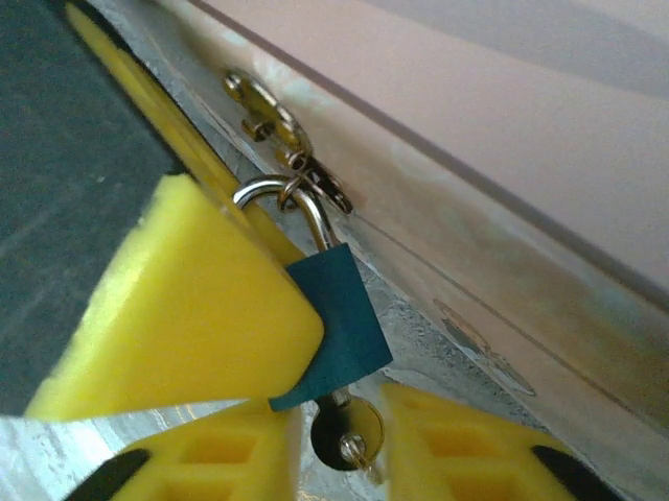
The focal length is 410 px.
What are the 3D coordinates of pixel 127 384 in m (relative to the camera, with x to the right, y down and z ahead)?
(-0.026, 0.017, 0.051)

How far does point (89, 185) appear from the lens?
1.78 inches

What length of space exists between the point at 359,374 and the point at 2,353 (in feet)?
0.17

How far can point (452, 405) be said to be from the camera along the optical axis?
0.08 m

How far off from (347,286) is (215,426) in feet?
0.11

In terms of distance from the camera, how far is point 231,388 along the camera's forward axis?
0.06 metres

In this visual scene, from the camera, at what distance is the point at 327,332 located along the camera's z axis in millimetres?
73

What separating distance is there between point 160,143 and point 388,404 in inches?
2.52

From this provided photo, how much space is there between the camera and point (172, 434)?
69mm

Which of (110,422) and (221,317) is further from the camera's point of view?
(110,422)

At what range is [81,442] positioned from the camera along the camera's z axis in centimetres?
15.2

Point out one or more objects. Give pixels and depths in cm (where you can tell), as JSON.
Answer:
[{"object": "pink tin", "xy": [502, 157]}, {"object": "padlock", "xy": [335, 313], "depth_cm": 7.3}, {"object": "inserted key", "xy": [346, 430], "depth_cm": 8.3}]

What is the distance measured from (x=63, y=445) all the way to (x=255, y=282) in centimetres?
14.9

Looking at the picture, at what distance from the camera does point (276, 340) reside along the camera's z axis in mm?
64

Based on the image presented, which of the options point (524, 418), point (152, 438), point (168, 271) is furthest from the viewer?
point (524, 418)

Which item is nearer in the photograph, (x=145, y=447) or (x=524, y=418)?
(x=145, y=447)

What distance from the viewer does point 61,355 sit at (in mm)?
47

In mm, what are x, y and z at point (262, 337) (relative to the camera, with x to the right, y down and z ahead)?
(-11, 13, 62)
